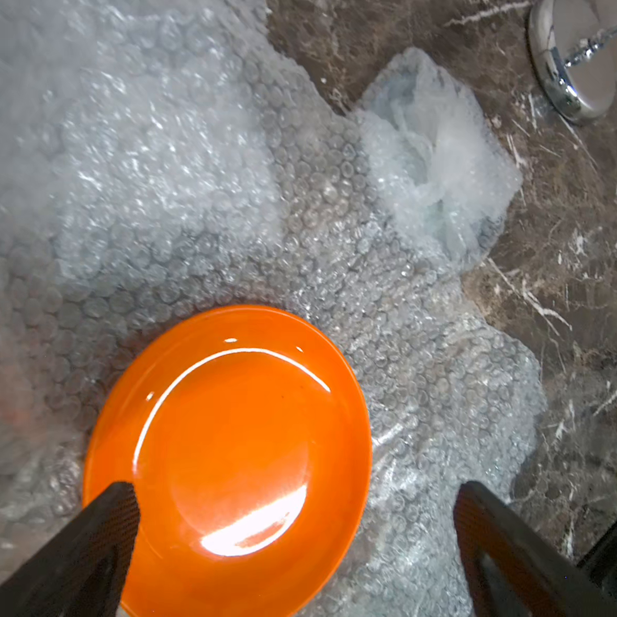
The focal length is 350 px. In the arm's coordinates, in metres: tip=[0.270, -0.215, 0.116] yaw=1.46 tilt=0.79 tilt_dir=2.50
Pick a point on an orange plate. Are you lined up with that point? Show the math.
Orange plate: pixel (233, 428)
Where the gripper would land if it went straight down: (204, 439)
Error right in the picture ≈ 0.016 m
Error up in the picture ≈ 0.005 m
Picture right, in the arm's axes = (cos(yaw), sin(yaw)) = (cos(1.46), sin(1.46)) = (0.111, 0.994)
Picture up, in the arm's axes = (-sin(yaw), cos(yaw)) = (-0.994, 0.111)
Move = error right × picture right + error up × picture up = 0.016 × (0.111, 0.994) + 0.005 × (-0.994, 0.111) = (-0.003, 0.016) m
Target = tip + move = (0.270, -0.215) + (-0.003, 0.016) = (0.267, -0.199) m
Distance to move = √((-0.003)² + 0.016²) = 0.016 m
Lined up (within 0.02 m)? 0.016 < 0.02, so yes
